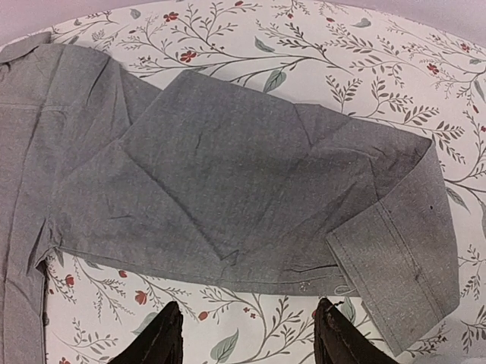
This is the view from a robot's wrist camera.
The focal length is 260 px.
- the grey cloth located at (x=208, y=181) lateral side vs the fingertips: left
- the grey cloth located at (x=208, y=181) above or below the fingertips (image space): above
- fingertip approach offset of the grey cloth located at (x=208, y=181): 11.7 centimetres
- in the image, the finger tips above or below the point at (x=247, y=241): below
